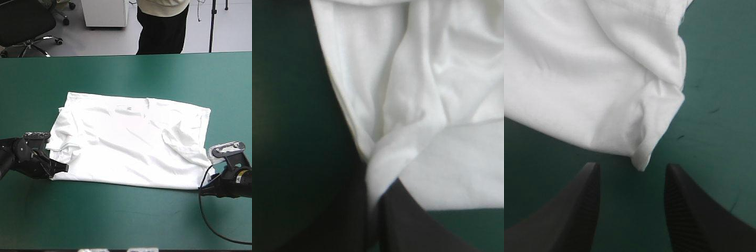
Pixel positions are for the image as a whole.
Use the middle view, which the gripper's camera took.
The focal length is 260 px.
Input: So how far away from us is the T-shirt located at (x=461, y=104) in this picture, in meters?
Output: 0.125 meters
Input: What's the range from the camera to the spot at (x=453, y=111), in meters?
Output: 0.125 meters
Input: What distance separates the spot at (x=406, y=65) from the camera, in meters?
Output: 0.119 meters
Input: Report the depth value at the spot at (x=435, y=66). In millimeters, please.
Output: 123 millimeters
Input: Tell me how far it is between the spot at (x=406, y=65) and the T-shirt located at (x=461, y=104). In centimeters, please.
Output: 3.2 centimeters
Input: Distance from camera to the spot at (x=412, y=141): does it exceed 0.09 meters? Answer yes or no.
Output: Yes
